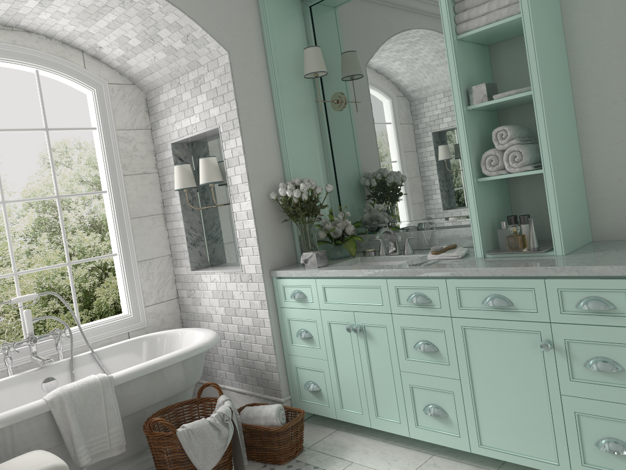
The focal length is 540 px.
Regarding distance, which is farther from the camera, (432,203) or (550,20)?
(432,203)

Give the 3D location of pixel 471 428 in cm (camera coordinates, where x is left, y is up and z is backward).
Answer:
(-87, -118, -296)

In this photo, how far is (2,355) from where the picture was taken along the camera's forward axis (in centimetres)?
377

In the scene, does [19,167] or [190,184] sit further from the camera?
[19,167]

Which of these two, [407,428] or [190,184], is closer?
[407,428]

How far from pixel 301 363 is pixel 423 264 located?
4.15 feet

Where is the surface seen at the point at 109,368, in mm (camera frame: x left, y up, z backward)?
(1500, -1146, -3986)

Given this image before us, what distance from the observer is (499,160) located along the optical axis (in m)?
3.01

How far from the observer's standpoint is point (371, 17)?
3943mm

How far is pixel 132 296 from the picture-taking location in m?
4.48

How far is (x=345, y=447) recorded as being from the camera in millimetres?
3498

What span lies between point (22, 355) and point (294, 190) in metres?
2.28

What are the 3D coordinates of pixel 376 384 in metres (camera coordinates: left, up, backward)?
(-0.40, -1.08, -3.41)

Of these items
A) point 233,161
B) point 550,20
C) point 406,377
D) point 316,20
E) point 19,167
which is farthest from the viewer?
point 19,167

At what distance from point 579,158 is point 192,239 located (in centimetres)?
301

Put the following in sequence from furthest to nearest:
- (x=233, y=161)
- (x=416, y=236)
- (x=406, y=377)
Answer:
(x=233, y=161) → (x=416, y=236) → (x=406, y=377)

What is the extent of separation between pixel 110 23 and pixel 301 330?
8.50 feet

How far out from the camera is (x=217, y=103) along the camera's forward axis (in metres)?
4.04

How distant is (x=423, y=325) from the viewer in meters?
3.10

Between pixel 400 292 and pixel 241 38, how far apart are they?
85.9 inches

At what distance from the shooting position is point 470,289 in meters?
2.86

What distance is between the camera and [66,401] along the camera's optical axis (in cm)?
295

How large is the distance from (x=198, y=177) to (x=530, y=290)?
295cm
